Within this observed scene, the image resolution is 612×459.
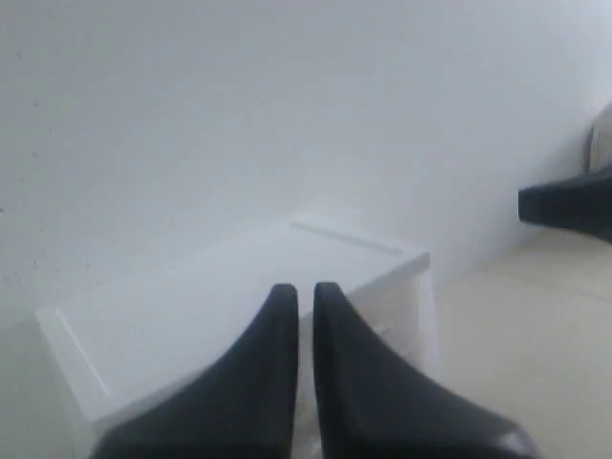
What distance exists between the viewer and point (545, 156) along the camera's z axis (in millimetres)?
1025

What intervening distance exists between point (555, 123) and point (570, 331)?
49.3 cm

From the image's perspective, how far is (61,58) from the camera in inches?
18.34

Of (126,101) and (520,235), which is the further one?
(520,235)

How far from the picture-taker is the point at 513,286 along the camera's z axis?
886mm

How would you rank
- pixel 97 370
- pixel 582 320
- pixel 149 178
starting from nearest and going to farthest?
pixel 97 370 → pixel 149 178 → pixel 582 320

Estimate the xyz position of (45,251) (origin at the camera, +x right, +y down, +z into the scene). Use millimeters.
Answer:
(-263, 44, 483)

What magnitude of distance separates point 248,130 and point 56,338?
31.2cm

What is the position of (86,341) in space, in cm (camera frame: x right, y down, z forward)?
(-19.9, 12.2, 43.4)

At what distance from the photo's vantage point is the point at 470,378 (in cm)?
66.2

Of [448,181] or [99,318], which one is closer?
[99,318]

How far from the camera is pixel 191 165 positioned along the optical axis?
0.560 m

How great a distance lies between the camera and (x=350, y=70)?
0.676 m

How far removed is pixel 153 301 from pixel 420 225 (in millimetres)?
484

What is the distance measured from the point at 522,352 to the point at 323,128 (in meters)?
0.439

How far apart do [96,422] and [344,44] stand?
54.5 cm

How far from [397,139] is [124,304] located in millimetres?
472

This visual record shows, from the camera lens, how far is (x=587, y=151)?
44.68 inches

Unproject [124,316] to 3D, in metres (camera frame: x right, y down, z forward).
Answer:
(-0.180, 0.108, 0.477)

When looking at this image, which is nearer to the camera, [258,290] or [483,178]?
[258,290]

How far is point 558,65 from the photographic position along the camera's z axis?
39.28 inches

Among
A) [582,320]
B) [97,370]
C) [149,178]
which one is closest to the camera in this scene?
[97,370]

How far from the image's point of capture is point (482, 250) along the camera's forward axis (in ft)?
3.071
